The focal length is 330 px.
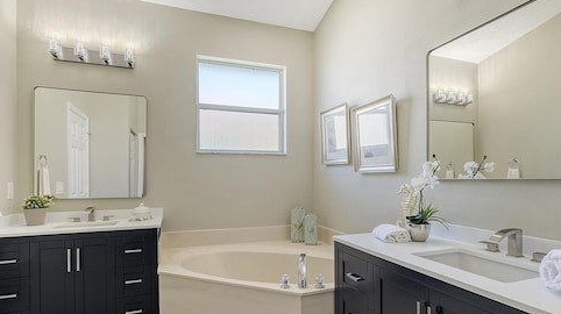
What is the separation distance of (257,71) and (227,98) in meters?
0.44

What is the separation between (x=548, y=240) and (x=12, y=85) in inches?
148

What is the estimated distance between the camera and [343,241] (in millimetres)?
1907

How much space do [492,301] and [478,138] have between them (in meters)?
0.99

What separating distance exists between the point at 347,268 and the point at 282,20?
268 cm

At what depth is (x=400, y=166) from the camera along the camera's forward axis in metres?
2.30

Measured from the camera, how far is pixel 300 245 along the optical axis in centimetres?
325

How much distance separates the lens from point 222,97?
3.54 m

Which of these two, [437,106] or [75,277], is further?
[75,277]

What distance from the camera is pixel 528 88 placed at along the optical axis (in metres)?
1.46

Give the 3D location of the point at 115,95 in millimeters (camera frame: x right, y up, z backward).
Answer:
(-1489, 549, -3177)

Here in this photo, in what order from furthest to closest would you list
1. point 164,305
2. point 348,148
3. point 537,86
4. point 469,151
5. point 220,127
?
point 220,127 → point 348,148 → point 164,305 → point 469,151 → point 537,86

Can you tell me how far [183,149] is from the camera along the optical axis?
333 centimetres

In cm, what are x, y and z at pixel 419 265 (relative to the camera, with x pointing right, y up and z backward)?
(57, -45, -130)

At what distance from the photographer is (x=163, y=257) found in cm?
288

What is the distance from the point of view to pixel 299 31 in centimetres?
371

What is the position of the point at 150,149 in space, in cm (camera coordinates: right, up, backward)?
(-121, 6, -324)

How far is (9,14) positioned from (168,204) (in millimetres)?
1935

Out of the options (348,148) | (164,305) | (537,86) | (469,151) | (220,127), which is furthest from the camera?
(220,127)

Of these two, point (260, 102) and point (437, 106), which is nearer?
point (437, 106)

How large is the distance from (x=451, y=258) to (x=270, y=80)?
2.65 metres

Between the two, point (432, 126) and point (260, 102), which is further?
point (260, 102)

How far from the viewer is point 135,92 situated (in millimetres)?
3243
